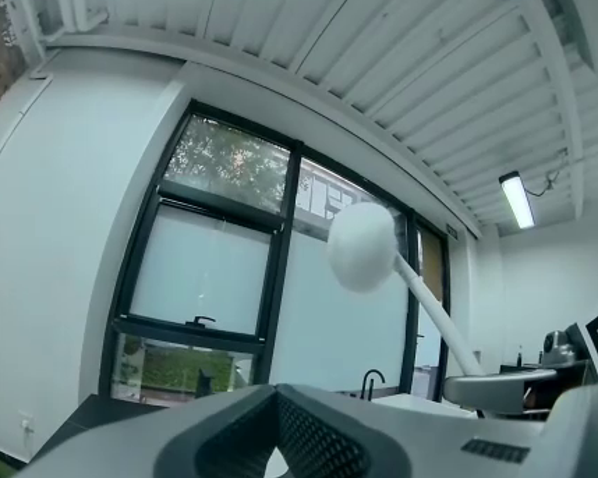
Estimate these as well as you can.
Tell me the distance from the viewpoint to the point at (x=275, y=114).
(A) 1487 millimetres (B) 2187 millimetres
B
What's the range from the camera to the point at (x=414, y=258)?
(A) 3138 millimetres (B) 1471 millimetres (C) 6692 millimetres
A
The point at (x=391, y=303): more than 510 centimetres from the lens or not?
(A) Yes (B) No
B
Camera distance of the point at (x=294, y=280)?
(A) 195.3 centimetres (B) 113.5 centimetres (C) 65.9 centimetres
A
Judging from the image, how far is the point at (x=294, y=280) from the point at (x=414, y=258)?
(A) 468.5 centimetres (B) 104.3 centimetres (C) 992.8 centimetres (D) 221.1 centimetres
D
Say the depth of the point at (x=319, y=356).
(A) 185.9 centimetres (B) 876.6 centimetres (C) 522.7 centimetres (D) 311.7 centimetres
A
